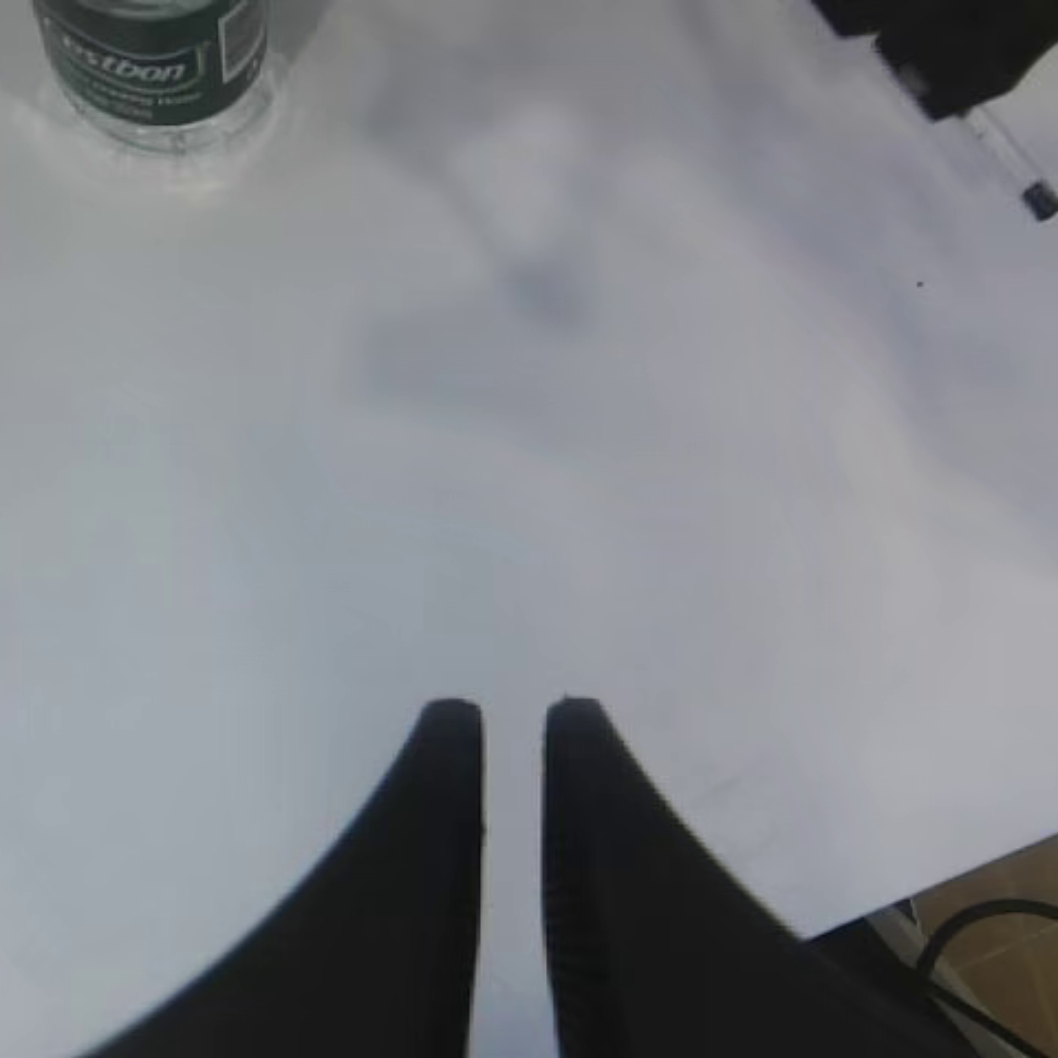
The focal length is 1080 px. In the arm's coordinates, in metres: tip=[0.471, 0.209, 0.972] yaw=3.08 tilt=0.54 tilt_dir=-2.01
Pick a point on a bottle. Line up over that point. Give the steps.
Bottle: pixel (157, 71)
Going straight down, the gripper lands at: (355, 687)
Error right in the image ≈ -0.056 m
Error up in the image ≈ 0.151 m
Image right, in the arm's axes = (cos(yaw), sin(yaw)) = (cos(3.08), sin(3.08)) = (-0.998, 0.062)
Image up, in the arm's axes = (-sin(yaw), cos(yaw)) = (-0.062, -0.998)
Move = error right × image right + error up × image up = -0.056 × (-0.998, 0.062) + 0.151 × (-0.062, -0.998) = (0.047, -0.154) m
New position = tip + move = (0.471, 0.209) + (0.047, -0.154) = (0.518, 0.055) m
Distance to move = √(0.047² + (-0.154)²) = 0.161 m
Lined up to begin with (within 0.02 m)? 0.161 ≥ 0.02, so no
